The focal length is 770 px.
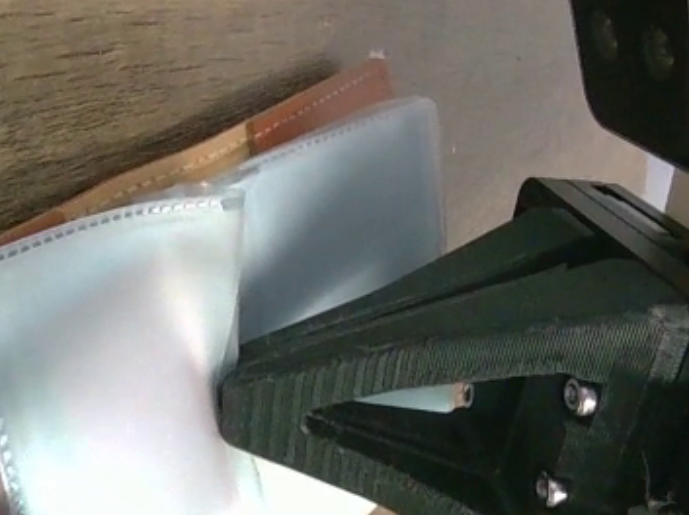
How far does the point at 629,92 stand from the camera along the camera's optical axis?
0.465ft

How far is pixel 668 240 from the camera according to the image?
0.156 m

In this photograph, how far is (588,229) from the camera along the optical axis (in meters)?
0.158

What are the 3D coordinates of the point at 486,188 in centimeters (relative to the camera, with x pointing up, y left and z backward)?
(2.5, -5.3, -28.4)

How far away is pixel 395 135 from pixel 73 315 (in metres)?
0.087

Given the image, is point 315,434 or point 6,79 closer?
point 6,79

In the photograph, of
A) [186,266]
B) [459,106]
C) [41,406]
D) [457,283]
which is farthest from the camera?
[459,106]

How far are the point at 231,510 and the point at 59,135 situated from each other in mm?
74

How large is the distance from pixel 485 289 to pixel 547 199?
0.045 meters

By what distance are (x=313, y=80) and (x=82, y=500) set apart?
10.3cm

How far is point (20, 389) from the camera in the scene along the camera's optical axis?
10.0cm

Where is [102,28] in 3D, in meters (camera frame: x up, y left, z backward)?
(0.035, 0.038, -0.119)

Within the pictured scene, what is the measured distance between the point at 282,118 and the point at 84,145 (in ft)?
0.159

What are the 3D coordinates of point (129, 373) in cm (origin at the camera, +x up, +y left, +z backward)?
(-1.8, 3.3, -11.6)

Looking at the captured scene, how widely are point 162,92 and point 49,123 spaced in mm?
25

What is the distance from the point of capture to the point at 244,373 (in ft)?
0.443

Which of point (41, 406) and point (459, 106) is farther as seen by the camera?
point (459, 106)

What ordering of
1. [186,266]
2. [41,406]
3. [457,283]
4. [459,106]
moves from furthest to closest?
[459,106], [457,283], [186,266], [41,406]

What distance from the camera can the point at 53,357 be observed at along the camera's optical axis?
0.104m

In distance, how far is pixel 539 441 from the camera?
5.73 inches

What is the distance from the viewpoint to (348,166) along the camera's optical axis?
15.9 centimetres

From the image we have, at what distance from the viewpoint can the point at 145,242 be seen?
116mm

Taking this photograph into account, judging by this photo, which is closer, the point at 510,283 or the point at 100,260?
the point at 100,260
